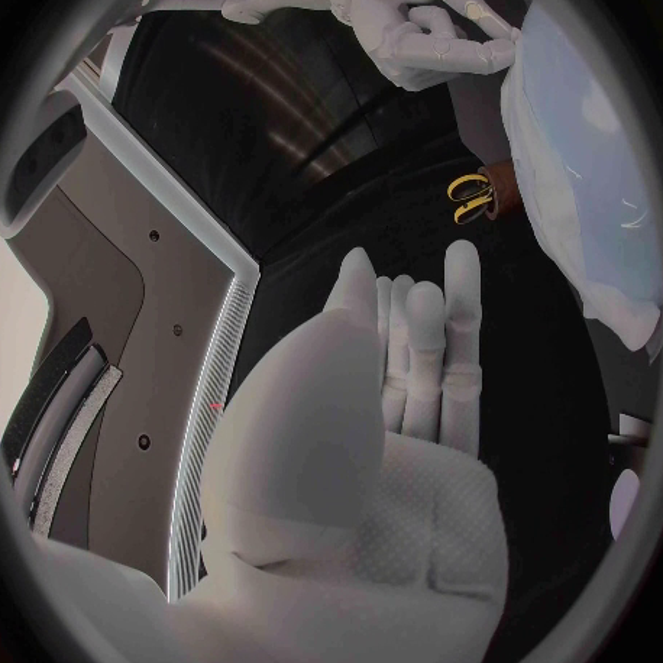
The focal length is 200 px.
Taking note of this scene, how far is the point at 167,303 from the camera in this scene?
99.6 centimetres

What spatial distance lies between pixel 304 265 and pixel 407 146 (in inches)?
34.77

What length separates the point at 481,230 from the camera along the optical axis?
59.1 cm

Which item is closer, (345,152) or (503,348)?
(503,348)

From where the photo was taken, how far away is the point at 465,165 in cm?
67.4

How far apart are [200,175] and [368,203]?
47.25 inches

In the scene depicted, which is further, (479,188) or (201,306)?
(201,306)

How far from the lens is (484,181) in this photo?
0.768 ft

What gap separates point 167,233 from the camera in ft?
3.224

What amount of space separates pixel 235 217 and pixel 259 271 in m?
0.450

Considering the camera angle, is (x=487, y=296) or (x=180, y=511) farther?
(x=180, y=511)

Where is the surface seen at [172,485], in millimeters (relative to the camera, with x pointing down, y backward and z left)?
(804, -869, 1020)

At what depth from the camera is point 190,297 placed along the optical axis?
1137mm

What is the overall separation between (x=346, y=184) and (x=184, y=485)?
190.9 cm

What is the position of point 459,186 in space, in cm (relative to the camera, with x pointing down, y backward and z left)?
(-20.3, -26.4, -22.5)

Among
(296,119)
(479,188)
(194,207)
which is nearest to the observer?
(479,188)

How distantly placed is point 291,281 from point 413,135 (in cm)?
106.4

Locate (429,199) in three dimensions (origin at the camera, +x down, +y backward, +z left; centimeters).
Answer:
(-50.5, -78.8, -46.8)

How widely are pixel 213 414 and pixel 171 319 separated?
0.598 meters

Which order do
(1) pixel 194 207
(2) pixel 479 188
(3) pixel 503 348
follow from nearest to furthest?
(2) pixel 479 188 < (3) pixel 503 348 < (1) pixel 194 207

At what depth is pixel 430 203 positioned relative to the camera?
77.7 centimetres

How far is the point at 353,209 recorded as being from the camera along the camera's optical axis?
112.7 centimetres

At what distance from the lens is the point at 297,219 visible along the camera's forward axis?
1358 millimetres
